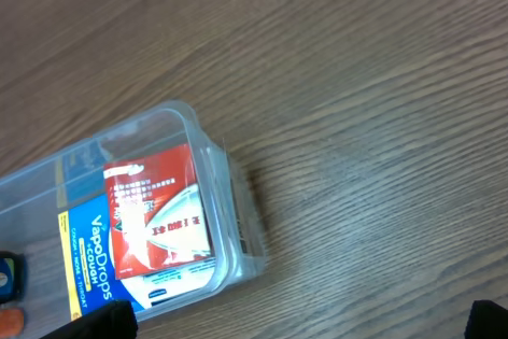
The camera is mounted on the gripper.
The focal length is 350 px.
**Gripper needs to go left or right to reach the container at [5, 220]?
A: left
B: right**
A: left

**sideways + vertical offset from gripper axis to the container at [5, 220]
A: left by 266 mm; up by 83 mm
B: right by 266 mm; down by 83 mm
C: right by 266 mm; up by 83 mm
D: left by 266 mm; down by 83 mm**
D: left by 266 mm; down by 83 mm

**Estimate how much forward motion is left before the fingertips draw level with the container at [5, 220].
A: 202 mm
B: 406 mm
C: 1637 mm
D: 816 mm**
A: 202 mm

